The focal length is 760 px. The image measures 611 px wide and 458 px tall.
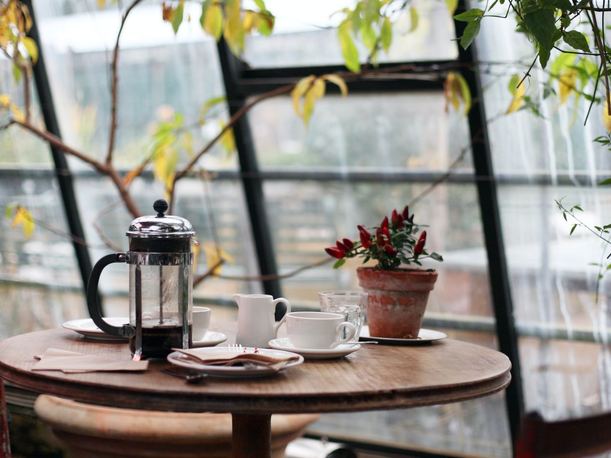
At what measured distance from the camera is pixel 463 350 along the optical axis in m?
1.57

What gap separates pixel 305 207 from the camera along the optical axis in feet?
10.5

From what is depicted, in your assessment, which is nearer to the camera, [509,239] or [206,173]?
[509,239]

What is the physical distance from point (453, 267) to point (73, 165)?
6.29 feet

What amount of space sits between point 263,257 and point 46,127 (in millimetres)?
1281

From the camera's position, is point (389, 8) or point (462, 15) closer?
point (462, 15)

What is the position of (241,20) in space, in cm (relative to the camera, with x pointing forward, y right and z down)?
(253, -21, -69)

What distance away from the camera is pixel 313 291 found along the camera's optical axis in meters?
3.23

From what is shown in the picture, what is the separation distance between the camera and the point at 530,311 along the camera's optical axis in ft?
8.80

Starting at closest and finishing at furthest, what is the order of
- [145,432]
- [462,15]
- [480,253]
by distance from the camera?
[462,15] < [145,432] < [480,253]

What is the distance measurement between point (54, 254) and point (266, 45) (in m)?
1.55

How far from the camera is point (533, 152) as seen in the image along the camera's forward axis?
8.59 feet

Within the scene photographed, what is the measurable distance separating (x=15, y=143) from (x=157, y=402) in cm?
299

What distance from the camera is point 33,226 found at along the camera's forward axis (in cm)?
351

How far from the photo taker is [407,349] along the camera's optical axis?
1.57m

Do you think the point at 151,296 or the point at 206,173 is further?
the point at 206,173

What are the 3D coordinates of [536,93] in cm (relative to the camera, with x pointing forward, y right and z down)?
(251, 77, -45)

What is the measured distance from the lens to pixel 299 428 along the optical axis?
2.49 m

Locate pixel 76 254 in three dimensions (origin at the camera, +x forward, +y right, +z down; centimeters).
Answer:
(376, -111, 12)

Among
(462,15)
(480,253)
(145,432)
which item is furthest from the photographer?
(480,253)

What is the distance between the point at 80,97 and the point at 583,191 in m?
2.31

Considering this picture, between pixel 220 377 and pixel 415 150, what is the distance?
72.8 inches

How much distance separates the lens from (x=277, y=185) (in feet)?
10.6
